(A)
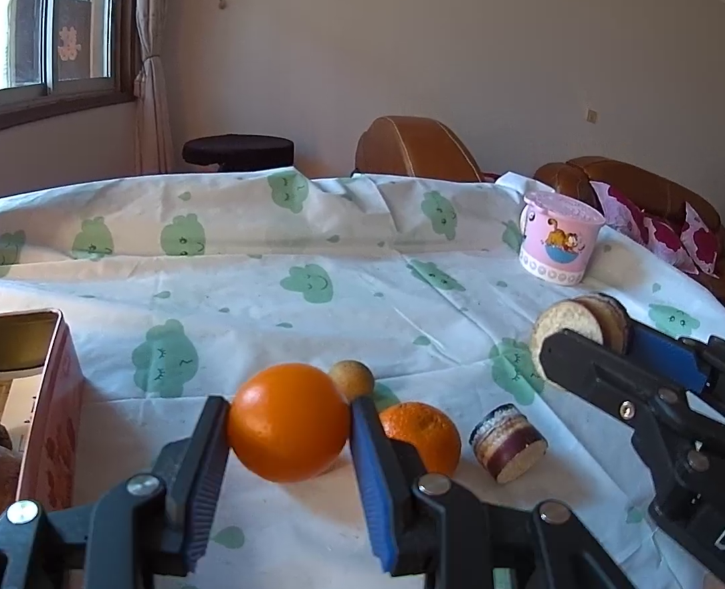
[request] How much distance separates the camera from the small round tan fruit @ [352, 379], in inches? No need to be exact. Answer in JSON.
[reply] {"result_in": 9}
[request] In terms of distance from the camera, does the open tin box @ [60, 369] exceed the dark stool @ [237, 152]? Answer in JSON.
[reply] {"result": false}
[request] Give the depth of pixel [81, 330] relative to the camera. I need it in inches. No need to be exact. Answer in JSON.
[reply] {"result_in": 9}
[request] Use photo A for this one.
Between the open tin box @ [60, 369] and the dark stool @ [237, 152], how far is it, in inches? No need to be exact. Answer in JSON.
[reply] {"result_in": 74}
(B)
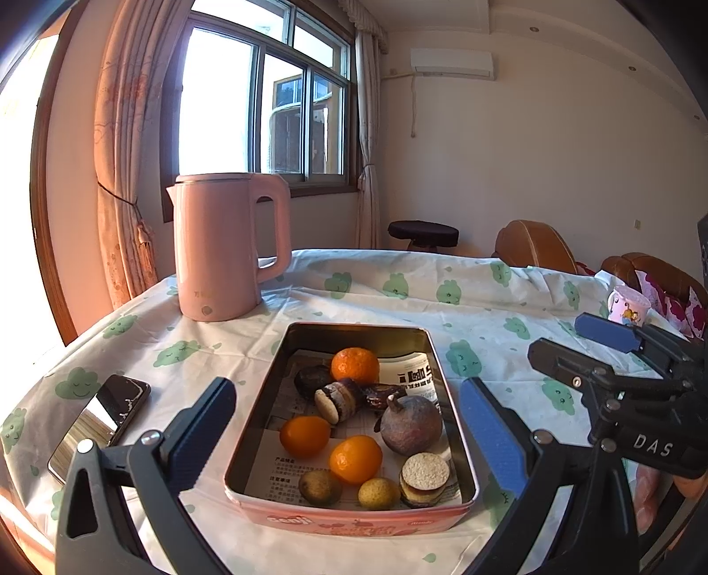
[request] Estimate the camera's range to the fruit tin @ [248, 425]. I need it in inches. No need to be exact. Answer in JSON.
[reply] {"result_in": 6}
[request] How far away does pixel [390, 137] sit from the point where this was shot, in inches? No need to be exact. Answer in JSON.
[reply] {"result_in": 89}
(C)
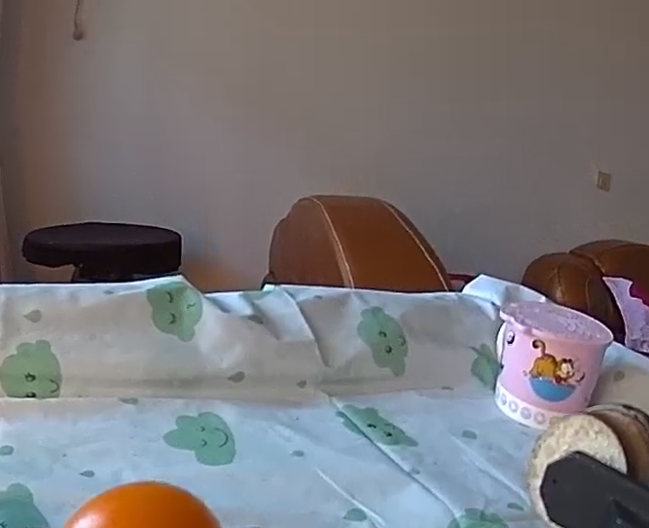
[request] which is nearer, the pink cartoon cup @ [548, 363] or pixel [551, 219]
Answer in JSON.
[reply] {"result": "pink cartoon cup @ [548, 363]"}
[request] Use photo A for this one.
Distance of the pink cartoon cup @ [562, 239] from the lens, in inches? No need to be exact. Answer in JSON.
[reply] {"result_in": 16}
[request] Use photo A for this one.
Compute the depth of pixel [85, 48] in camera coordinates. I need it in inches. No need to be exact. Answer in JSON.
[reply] {"result_in": 59}
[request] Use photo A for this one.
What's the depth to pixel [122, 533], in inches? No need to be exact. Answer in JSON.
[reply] {"result_in": 2}
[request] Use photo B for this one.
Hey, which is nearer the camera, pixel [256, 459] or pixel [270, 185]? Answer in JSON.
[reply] {"result": "pixel [256, 459]"}
